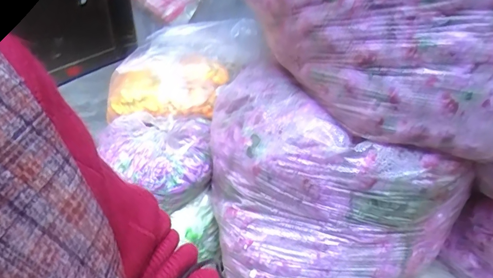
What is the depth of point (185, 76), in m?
0.77
